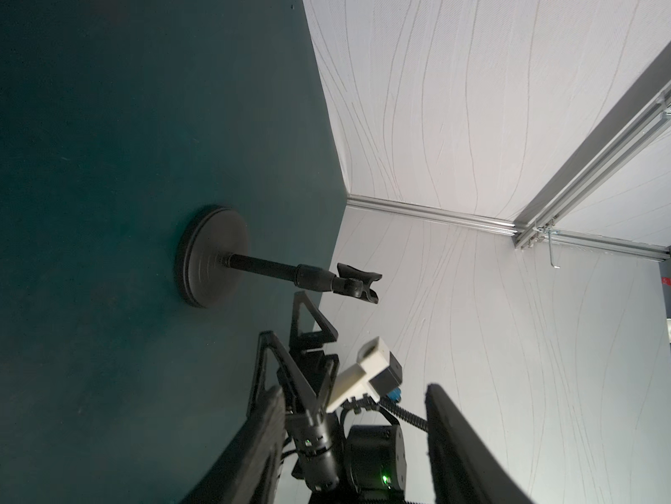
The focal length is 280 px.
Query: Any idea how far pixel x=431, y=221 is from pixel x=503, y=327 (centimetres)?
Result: ~35.5 centimetres
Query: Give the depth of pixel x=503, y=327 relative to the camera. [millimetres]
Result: ~756 millimetres
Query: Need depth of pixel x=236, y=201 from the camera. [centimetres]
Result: ~36.9 centimetres
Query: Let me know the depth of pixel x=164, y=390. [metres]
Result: ~0.312 metres
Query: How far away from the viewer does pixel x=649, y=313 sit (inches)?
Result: ~27.8 inches
